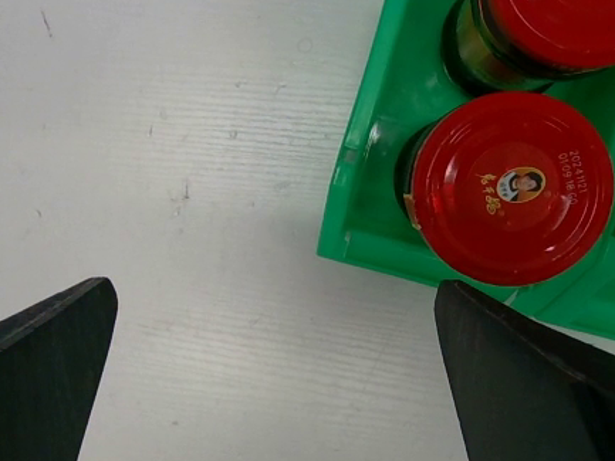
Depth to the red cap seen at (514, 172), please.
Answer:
~0.183 m
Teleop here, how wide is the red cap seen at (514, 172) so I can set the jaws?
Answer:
~0.064 m
